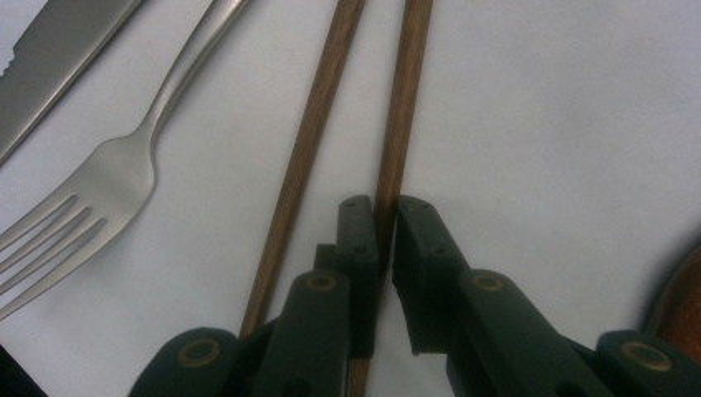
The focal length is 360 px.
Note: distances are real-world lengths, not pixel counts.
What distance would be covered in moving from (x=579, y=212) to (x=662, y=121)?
0.113 feet

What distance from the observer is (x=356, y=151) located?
0.109 metres

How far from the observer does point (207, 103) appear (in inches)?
4.33

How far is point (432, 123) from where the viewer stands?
10.7 centimetres

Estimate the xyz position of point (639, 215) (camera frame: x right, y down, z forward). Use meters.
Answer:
(0.086, 0.005, 0.106)

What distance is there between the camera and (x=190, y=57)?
0.106 m

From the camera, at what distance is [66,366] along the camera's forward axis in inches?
4.71

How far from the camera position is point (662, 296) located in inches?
4.21

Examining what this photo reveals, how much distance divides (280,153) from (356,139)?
0.93 inches

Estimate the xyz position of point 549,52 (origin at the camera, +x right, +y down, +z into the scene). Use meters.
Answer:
(0.058, -0.043, 0.104)

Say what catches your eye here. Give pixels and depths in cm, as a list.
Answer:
- fork (114, 181): 11.2 cm

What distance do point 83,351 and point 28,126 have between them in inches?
2.96

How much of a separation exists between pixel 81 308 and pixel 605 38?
182mm

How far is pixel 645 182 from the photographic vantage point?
0.105 meters

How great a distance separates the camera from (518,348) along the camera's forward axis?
0.152ft
